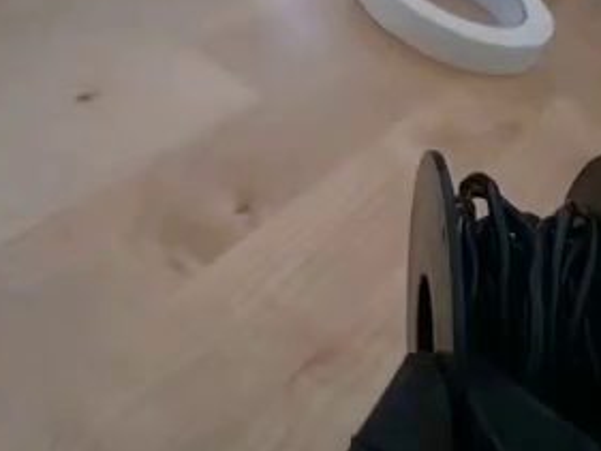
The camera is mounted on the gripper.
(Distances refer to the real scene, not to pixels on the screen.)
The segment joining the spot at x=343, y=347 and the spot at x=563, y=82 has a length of 9.7 inches.
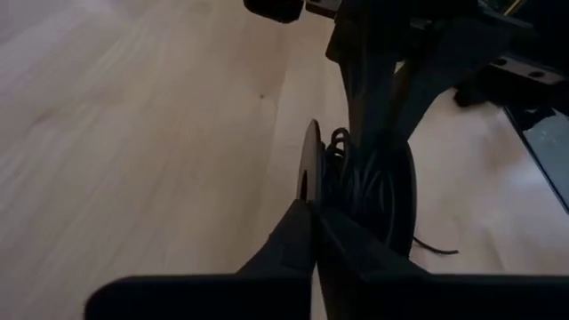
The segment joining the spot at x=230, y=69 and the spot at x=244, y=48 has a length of 1.6 inches.
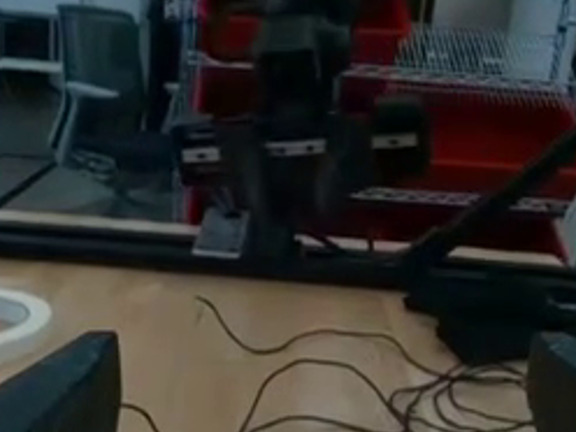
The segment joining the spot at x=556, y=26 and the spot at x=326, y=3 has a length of 74.9 inches.
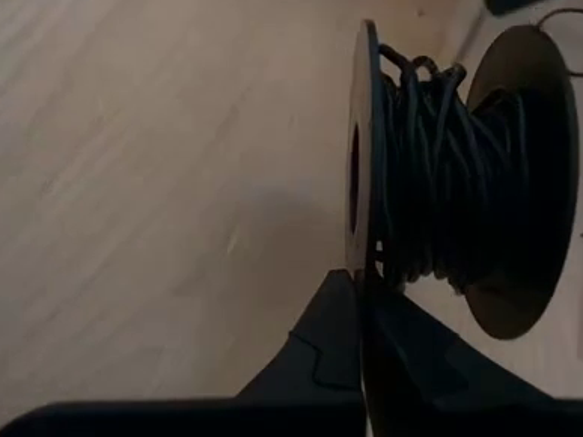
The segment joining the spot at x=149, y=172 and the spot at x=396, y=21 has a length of 5.2 inches.
